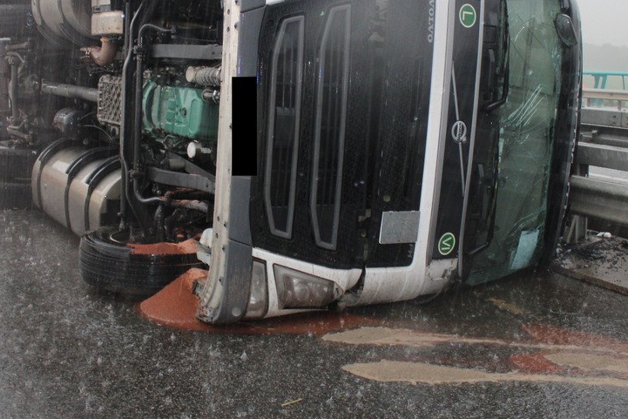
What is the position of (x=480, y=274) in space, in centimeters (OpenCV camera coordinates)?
(101, 40, 467)

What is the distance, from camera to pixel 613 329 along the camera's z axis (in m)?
4.37

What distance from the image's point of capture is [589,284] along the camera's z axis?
514 cm

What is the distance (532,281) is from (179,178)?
2478 mm

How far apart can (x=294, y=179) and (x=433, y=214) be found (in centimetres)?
84

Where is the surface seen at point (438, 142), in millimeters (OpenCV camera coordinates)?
(692, -376, 4190)

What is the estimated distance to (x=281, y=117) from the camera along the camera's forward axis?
3.96 metres

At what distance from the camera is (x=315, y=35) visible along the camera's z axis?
12.7 ft

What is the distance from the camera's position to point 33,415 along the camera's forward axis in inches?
125

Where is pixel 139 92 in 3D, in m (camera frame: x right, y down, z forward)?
(-1.18, -0.79, 4.97)

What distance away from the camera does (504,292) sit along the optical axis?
196 inches

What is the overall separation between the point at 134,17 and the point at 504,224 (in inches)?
110

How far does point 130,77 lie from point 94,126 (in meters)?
2.20

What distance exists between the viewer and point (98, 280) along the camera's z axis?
15.4ft

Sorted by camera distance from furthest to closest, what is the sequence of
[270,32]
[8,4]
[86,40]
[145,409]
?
[8,4] > [86,40] > [270,32] > [145,409]

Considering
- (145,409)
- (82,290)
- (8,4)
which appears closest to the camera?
(145,409)

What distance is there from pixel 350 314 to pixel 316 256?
535 mm

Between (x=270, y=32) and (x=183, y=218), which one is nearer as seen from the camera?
(x=270, y=32)

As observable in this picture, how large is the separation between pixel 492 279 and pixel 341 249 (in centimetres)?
117

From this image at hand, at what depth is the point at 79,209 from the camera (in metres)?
6.04

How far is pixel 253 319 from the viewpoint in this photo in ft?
13.9

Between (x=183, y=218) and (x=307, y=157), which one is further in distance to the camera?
(x=183, y=218)

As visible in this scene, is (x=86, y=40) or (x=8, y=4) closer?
(x=86, y=40)
